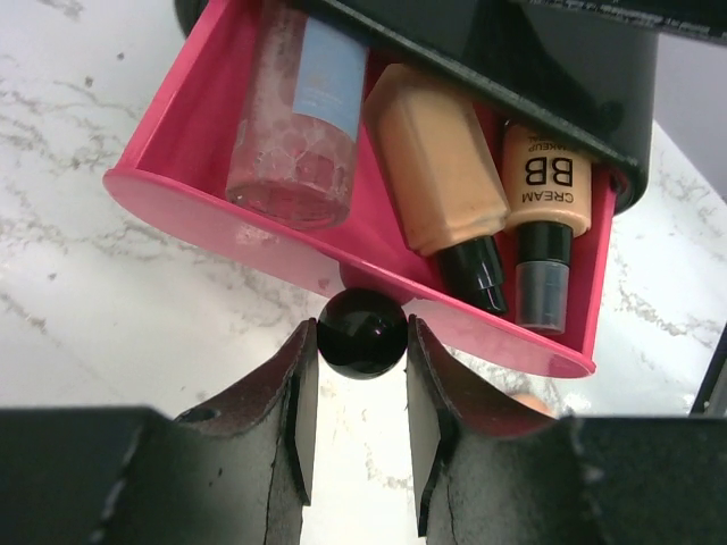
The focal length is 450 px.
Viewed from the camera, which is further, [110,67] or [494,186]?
[110,67]

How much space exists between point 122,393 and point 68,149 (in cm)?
15.0

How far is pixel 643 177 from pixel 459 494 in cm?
16.0

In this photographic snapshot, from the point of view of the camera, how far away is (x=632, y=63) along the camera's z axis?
18.2cm

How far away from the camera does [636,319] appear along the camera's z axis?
40.6 centimetres

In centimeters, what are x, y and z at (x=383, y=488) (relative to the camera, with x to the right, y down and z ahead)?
(0.9, 14.2, 29.5)

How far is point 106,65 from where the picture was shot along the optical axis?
28.4 centimetres

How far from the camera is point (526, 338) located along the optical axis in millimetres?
154

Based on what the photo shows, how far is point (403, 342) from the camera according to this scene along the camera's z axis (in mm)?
146

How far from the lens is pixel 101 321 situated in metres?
0.256

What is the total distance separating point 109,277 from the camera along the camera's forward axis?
0.858ft

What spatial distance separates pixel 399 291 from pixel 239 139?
0.226 ft

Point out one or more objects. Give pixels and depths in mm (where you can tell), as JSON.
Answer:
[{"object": "clear pink bottle", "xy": [298, 112]}, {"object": "pink drawer", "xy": [193, 193], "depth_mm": 121}]

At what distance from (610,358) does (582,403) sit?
0.052 metres

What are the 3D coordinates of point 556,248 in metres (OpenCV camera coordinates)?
(0.071, -0.010, 0.171)

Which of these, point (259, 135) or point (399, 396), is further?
point (399, 396)

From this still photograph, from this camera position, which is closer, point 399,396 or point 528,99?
point 528,99

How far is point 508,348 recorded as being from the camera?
0.559ft
